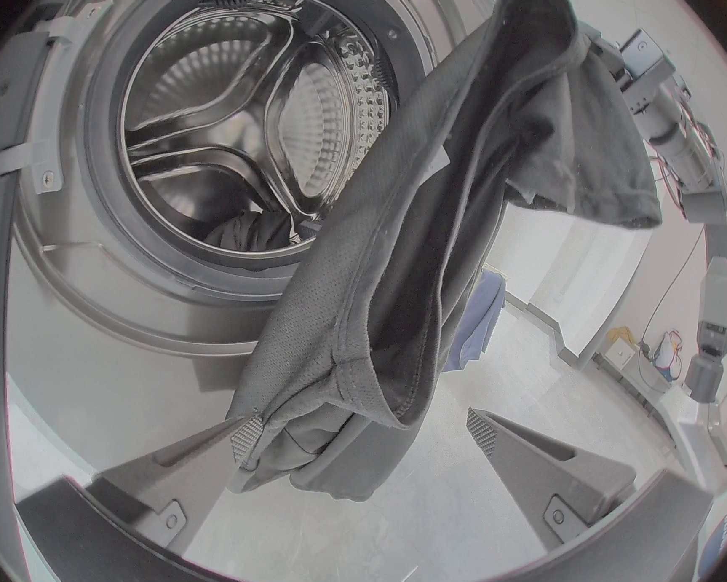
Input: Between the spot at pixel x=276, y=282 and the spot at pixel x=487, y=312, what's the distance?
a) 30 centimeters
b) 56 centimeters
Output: b) 56 centimeters
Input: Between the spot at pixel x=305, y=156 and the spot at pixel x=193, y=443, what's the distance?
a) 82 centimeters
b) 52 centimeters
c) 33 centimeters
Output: b) 52 centimeters
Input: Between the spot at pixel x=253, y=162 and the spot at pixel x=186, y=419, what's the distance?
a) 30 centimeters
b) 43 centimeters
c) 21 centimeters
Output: b) 43 centimeters
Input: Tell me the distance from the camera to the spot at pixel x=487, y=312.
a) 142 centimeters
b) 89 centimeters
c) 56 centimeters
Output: c) 56 centimeters
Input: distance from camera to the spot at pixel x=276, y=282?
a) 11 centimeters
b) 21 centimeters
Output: b) 21 centimeters
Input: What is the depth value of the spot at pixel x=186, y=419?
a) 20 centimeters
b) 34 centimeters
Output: a) 20 centimeters
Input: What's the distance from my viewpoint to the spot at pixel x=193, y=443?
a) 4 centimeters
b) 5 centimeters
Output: b) 5 centimeters
